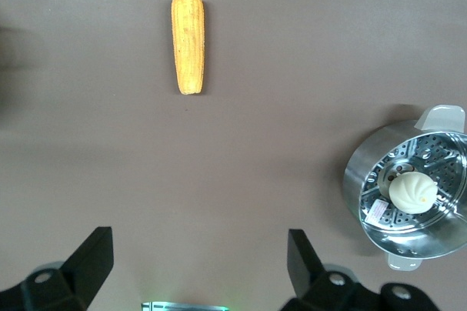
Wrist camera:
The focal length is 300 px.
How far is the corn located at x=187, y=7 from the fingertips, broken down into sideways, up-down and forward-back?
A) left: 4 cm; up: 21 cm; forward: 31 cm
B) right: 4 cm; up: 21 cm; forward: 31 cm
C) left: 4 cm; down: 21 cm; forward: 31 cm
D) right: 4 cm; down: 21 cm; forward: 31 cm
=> A
